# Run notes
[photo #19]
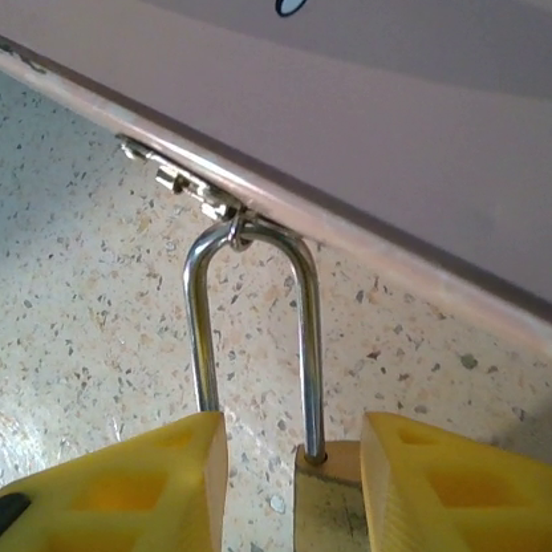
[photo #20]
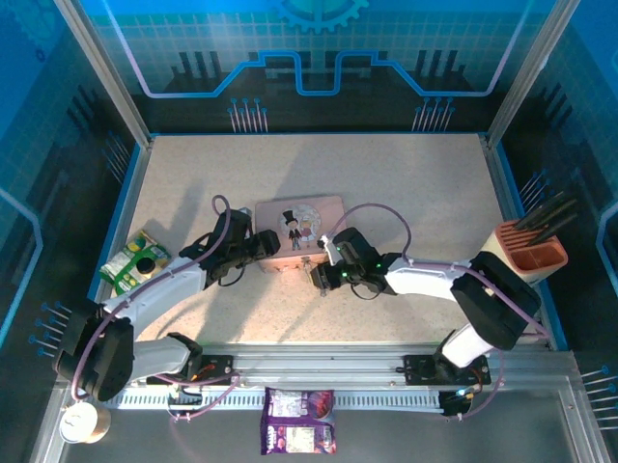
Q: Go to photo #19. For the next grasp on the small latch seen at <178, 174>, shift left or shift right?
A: left
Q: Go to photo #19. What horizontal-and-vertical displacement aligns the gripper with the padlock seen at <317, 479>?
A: 5 mm to the right, then 21 mm down
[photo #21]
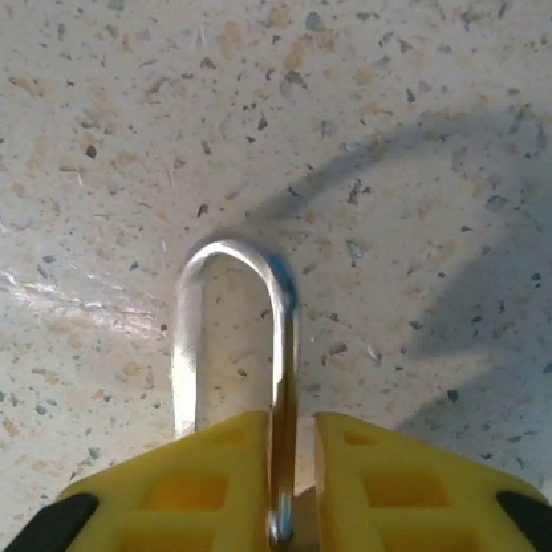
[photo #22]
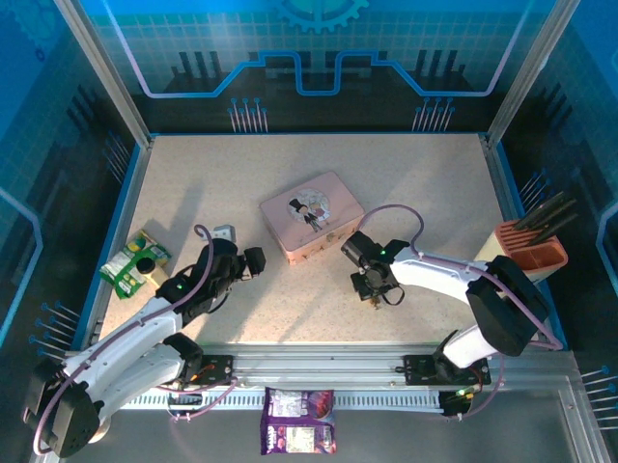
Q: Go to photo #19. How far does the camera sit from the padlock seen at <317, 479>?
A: 109 mm
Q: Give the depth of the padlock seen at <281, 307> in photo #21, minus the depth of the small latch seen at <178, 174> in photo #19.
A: 36 mm
